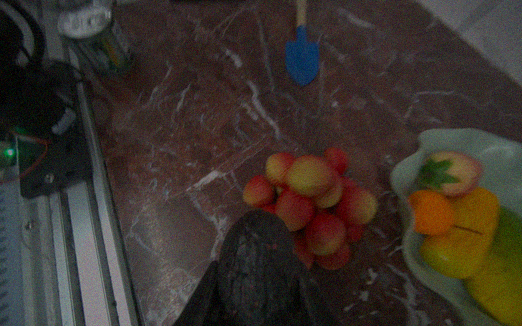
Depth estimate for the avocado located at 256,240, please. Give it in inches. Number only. 2.9
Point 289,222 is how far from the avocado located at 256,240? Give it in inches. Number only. 4.1
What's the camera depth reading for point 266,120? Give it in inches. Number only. 11.2
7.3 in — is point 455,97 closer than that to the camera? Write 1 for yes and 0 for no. 0
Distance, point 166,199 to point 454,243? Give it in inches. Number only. 12.9
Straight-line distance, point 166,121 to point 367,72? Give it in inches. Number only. 14.2
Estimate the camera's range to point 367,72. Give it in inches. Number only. 13.3
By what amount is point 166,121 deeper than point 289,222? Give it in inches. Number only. 4.0
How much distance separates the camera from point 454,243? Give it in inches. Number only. 7.6
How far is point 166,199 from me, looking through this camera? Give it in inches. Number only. 9.2
